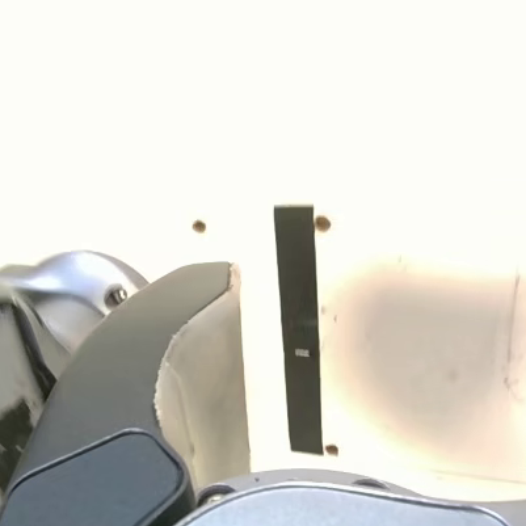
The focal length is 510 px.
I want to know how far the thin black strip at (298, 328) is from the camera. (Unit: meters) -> Roughly 0.277 m from the viewpoint.
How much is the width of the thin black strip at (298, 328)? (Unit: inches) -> 0.8 in
